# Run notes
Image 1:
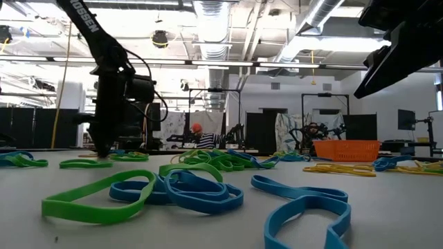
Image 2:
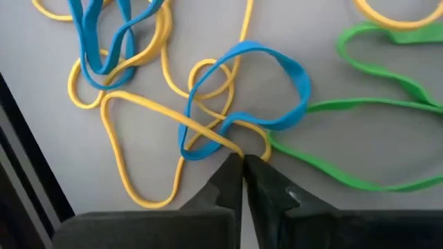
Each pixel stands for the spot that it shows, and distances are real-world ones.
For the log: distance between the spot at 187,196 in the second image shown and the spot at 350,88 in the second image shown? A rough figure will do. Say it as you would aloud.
four inches
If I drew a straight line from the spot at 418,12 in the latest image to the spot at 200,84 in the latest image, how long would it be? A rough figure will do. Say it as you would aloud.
three inches
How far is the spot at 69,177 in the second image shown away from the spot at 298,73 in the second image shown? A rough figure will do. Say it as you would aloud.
five inches
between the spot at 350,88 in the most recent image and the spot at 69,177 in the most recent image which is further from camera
the spot at 69,177 in the most recent image
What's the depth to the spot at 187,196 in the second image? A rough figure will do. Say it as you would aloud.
five inches
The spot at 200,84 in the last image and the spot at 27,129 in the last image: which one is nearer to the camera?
the spot at 200,84 in the last image
